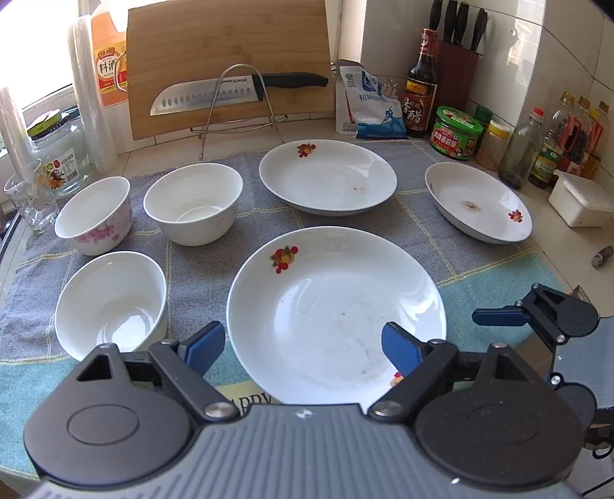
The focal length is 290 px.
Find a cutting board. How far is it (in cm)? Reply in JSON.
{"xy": [175, 40], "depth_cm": 33.6}
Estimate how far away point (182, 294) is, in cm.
26.2
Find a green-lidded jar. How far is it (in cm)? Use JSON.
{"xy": [455, 134], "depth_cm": 46.5}
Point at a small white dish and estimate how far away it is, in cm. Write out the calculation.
Pixel: (321, 177)
Endpoints: (259, 172), (396, 183)
Span in pixels = sqrt((396 - 259)^2 + (183 - 172)^2) = 137 px
Real span: about 18.0 cm
Distance from the camera = focal length * real span / span in pixels = 290 * 18.0 / 137 = 38.1 cm
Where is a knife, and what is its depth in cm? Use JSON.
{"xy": [188, 96], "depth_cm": 38.3}
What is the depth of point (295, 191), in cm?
38.2
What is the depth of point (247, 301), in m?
0.237
